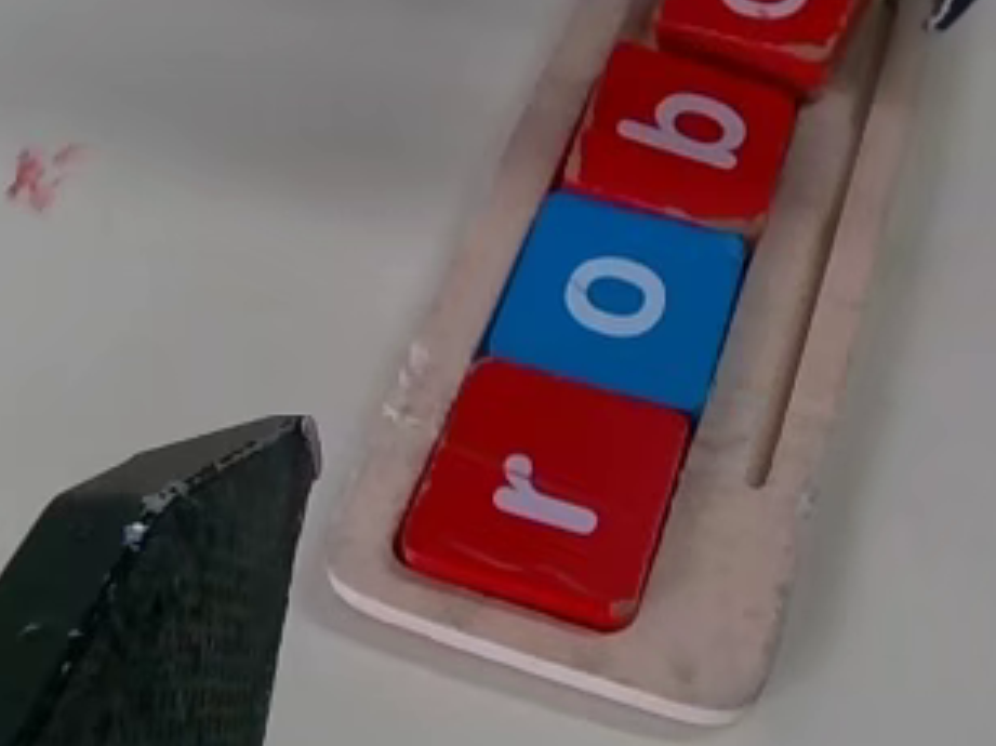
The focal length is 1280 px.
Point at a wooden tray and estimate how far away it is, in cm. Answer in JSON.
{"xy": [692, 656], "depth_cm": 16.6}
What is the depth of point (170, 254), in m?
0.190
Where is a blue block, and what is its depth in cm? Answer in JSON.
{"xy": [621, 296], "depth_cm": 18.7}
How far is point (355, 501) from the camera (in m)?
0.170
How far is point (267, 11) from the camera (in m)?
0.216
